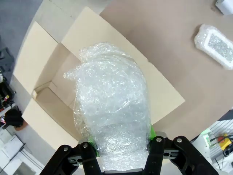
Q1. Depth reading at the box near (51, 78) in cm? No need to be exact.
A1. approximately 48 centimeters

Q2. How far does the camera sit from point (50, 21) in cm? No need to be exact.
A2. approximately 127 centimeters

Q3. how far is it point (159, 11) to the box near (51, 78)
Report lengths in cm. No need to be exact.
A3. approximately 45 centimeters

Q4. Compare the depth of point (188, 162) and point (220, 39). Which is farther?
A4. point (220, 39)

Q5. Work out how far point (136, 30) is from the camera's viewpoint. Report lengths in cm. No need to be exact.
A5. approximately 37 centimeters

